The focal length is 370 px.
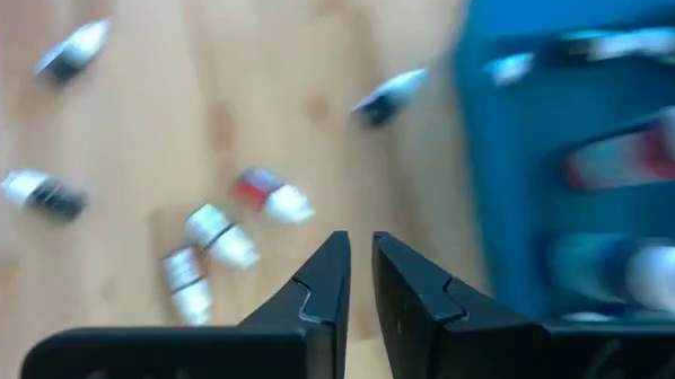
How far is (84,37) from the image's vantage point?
240 mm

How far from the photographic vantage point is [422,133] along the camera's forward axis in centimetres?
25.1

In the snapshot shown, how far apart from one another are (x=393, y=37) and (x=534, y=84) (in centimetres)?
10.2

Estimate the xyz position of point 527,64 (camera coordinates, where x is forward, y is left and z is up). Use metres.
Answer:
(0.251, -0.130, 0.085)

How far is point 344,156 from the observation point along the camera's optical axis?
249mm

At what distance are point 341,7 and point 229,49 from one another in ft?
0.276

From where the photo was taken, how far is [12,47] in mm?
253

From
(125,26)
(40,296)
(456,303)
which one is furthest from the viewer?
(125,26)

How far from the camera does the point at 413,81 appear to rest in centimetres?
24.3

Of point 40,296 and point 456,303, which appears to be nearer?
point 456,303

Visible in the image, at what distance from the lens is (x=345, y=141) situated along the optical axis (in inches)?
9.84

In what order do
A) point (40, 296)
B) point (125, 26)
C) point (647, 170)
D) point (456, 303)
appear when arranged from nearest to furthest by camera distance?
point (456, 303) → point (647, 170) → point (40, 296) → point (125, 26)

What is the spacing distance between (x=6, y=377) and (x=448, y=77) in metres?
0.349

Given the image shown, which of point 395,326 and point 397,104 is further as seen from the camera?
point 397,104

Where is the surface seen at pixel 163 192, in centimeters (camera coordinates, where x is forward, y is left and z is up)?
(24.4, 11.6, -0.2)

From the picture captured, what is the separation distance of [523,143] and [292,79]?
0.163m

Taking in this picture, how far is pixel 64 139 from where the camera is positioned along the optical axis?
24.7cm

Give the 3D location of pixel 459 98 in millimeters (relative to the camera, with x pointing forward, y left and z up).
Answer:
(252, -84, 62)

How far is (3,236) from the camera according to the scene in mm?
239

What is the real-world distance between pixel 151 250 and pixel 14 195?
0.297 feet

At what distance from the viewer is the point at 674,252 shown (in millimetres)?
150

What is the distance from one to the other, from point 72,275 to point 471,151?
27.5 centimetres

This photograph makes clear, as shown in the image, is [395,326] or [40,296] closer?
[395,326]
